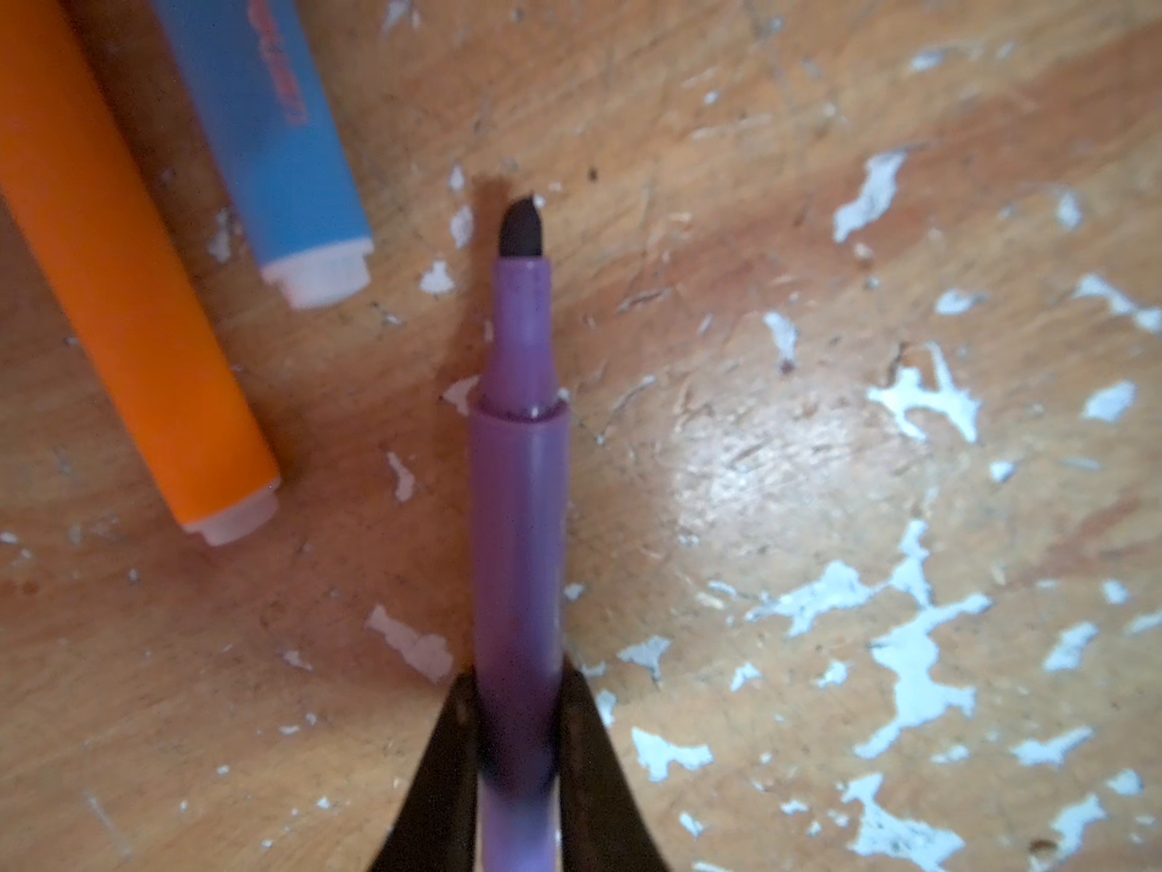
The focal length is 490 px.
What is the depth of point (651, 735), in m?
0.099
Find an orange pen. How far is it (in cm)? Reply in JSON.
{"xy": [4, 49], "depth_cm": 5.8}
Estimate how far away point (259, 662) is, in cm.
9.9
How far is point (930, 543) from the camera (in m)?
0.084
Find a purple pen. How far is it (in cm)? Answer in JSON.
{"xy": [518, 422], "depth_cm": 6.9}
